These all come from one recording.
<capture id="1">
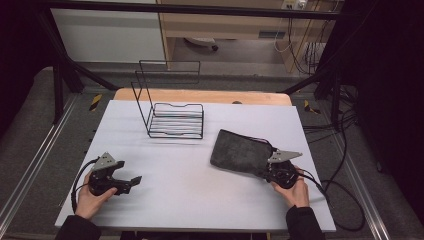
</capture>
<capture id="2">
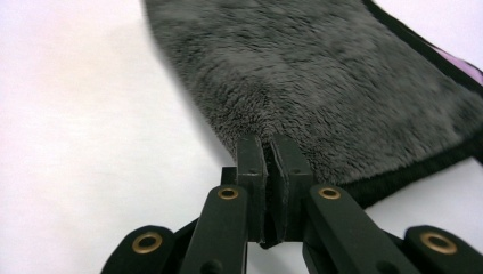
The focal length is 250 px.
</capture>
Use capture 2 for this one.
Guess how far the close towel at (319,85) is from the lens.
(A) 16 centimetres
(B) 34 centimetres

(A) 16 centimetres

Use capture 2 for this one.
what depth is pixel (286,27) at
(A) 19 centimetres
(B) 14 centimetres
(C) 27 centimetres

(A) 19 centimetres

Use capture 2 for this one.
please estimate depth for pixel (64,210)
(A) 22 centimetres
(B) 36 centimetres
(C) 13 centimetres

(C) 13 centimetres

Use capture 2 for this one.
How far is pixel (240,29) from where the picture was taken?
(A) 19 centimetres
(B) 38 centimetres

(A) 19 centimetres

